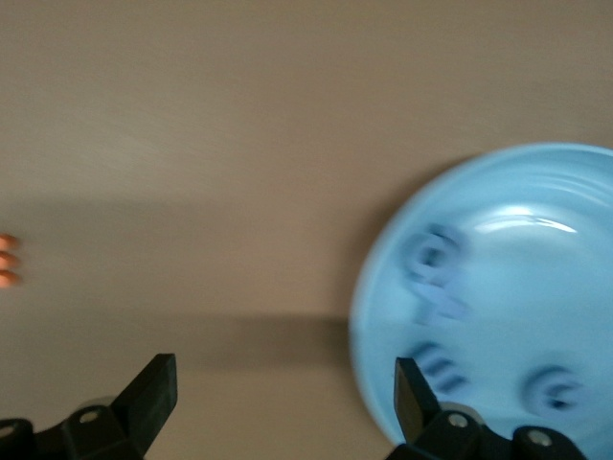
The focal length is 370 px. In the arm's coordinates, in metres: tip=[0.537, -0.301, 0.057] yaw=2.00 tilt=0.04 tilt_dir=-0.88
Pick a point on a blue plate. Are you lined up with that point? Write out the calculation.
Blue plate: pixel (486, 285)
Where the gripper would land: (296, 325)
Error right in the image ≈ 0.111 m
Error up in the image ≈ 0.025 m
Image right, in the arm's axes = (cos(yaw), sin(yaw)) = (cos(2.00), sin(2.00)) = (-0.416, 0.909)
Image up, in the arm's axes = (-sin(yaw), cos(yaw)) = (-0.909, -0.416)
Move = error right * image right + error up * image up = 0.111 * (-0.416, 0.909) + 0.025 * (-0.909, -0.416) = (-0.069, 0.090) m
Goal = tip + move = (0.537, -0.301) + (-0.069, 0.090) = (0.468, -0.211) m
Distance to move = sqrt((-0.069)^2 + 0.090^2) = 0.113 m
Lined up (within 0.02 m)? 0.113 >= 0.02, so no
